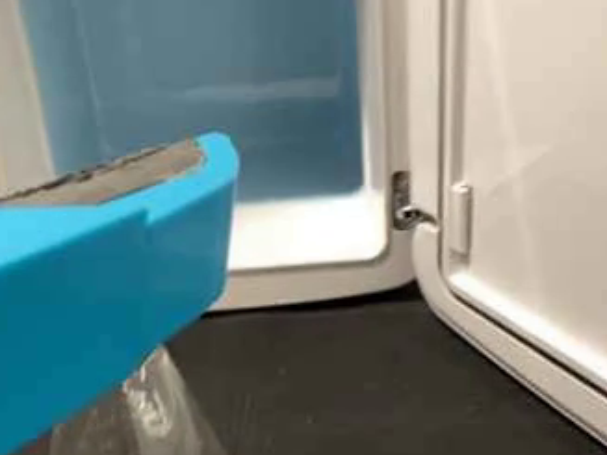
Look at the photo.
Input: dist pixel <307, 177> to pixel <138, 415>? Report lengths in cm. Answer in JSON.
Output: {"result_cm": 32.9}
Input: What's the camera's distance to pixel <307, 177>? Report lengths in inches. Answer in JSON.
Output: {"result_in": 22.8}
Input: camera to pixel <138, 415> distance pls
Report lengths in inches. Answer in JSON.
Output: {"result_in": 10.7}
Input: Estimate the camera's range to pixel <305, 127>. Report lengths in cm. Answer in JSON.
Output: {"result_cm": 64.9}
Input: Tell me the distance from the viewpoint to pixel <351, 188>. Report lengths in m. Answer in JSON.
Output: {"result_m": 0.557}
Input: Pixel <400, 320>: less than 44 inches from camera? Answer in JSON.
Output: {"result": true}
